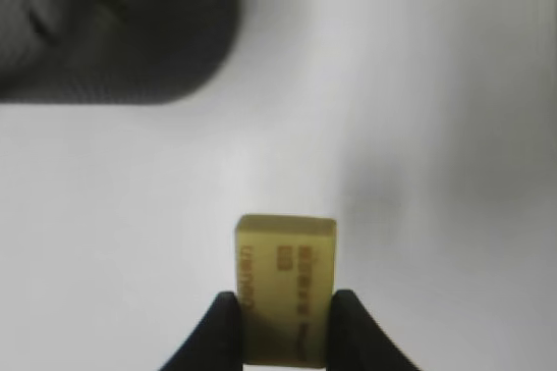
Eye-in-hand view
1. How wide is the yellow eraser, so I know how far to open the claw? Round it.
2cm.
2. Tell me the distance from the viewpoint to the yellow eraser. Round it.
11cm.
